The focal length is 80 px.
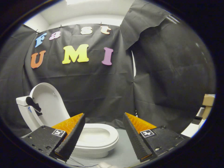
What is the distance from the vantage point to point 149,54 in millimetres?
626

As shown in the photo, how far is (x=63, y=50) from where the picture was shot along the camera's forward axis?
34.58 inches

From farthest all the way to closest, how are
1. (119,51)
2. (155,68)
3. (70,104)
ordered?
(119,51), (70,104), (155,68)

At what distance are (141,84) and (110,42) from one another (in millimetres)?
919

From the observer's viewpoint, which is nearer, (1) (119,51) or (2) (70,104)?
(2) (70,104)

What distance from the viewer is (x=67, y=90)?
3.033ft

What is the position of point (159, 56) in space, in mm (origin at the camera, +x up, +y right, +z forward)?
(276, 418, 510)

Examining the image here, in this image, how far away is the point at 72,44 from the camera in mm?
911

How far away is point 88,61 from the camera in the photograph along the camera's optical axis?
994 mm

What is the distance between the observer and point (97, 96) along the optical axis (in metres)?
1.054

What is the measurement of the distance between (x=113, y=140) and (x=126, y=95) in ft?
2.619

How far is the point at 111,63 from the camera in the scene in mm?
1082

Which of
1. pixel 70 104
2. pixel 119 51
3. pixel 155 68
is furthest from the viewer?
pixel 119 51

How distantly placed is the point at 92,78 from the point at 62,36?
3.585ft

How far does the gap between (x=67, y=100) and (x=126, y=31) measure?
1486mm

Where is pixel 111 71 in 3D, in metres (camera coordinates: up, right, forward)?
(0.210, -0.010, 1.093)

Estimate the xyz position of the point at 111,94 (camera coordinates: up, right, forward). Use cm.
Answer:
(-18.3, -0.7, 110.0)

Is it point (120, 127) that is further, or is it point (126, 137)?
point (120, 127)

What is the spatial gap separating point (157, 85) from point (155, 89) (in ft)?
0.160

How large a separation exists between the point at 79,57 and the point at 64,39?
576mm

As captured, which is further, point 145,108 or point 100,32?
point 100,32

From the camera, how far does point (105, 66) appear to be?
107.1 cm

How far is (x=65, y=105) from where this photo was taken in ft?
3.023
